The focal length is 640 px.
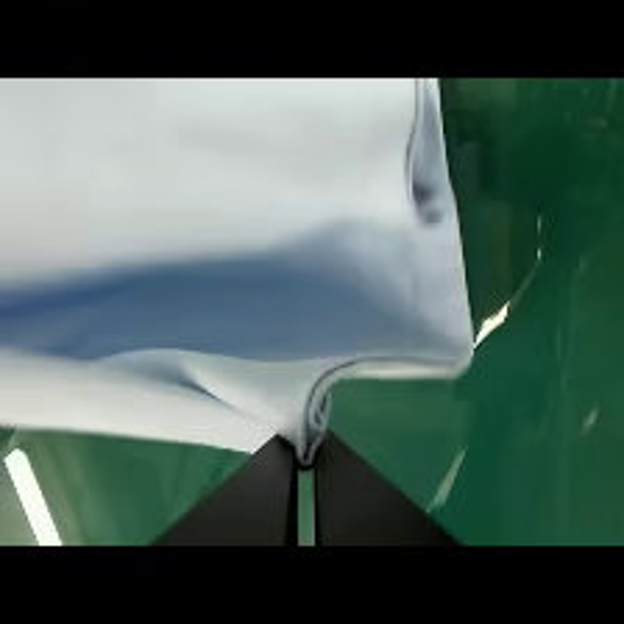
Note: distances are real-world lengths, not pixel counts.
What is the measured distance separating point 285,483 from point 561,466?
0.219 metres

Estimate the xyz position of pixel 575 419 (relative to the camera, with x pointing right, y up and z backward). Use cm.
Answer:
(13.7, -3.3, -28.9)

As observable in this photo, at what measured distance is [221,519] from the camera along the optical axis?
11.2cm

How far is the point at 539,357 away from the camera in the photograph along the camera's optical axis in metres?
0.280

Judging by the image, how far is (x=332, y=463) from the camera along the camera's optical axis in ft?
0.467

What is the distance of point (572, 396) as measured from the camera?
0.934 feet

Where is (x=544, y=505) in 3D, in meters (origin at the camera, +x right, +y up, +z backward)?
(0.133, -0.077, -0.310)

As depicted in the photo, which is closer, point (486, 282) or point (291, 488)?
point (291, 488)

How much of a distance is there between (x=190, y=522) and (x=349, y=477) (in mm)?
38

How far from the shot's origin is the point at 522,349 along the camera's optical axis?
0.919 feet

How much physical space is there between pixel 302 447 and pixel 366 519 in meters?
0.039

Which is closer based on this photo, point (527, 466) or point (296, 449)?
point (296, 449)

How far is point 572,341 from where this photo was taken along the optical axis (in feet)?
0.900

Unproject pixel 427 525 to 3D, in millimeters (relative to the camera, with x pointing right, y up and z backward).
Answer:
(28, -32, -113)

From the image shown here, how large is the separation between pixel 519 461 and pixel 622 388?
0.056m

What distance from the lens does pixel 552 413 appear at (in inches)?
11.40

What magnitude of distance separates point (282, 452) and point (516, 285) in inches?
6.56

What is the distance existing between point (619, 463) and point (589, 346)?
0.061 m

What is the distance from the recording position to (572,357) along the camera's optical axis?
277mm

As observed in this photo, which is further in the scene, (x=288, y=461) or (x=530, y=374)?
(x=530, y=374)

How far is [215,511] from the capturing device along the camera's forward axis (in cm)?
11.5
